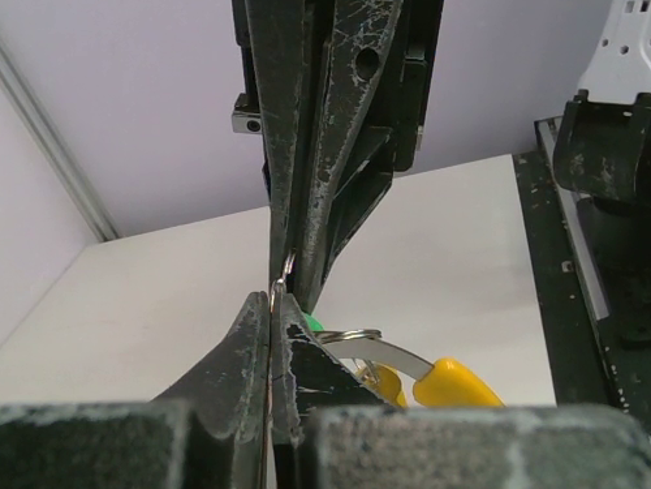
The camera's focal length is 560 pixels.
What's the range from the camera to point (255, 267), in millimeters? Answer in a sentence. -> The estimated depth of point (255, 267) from the camera is 701 mm.
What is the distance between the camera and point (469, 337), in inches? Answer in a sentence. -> Point (469, 337) lies at roughly 19.4 in from the camera.
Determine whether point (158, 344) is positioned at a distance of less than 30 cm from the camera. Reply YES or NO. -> NO.
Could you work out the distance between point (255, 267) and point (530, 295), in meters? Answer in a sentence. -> The 3D distance between point (255, 267) and point (530, 295) comes to 0.329 m.
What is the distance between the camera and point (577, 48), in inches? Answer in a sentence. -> Point (577, 48) lies at roughly 27.7 in from the camera.
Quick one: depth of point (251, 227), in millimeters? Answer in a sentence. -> From the lens, point (251, 227) is about 795 mm away.
